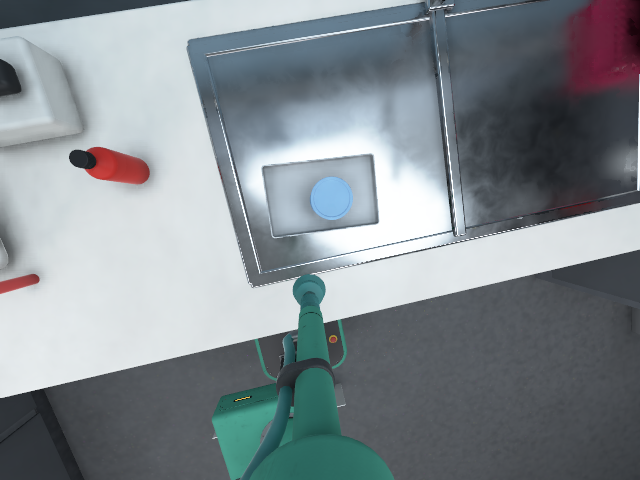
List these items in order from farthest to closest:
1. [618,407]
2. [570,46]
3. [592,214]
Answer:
[618,407], [592,214], [570,46]

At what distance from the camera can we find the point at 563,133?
55.0 cm

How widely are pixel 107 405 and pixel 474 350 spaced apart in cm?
257.0

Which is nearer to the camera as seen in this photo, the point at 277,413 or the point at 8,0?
the point at 277,413

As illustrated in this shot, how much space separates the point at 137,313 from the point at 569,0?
1210mm

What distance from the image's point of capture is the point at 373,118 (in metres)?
0.51

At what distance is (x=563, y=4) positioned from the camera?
19.98 inches

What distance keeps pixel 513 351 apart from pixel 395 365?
91.6 cm

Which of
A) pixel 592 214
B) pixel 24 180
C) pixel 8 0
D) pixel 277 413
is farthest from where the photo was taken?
pixel 8 0

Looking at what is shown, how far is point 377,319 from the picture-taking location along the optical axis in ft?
5.17

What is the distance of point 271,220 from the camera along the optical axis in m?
0.52

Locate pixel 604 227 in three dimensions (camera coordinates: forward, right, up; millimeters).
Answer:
(599, 751, 33)

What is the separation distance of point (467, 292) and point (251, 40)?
181.9cm

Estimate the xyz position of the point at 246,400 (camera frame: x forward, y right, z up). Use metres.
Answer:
(0.630, -0.204, -0.445)

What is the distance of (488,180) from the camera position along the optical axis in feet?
1.81

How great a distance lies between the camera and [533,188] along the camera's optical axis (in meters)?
0.56

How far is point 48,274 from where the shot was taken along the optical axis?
0.50 metres

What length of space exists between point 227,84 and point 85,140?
1.032ft

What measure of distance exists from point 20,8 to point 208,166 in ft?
5.00

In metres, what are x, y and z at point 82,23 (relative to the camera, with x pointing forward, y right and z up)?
(0.440, -0.460, 0.419)

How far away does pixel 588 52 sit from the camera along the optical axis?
527mm

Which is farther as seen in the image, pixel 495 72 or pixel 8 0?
pixel 8 0

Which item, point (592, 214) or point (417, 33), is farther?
point (592, 214)
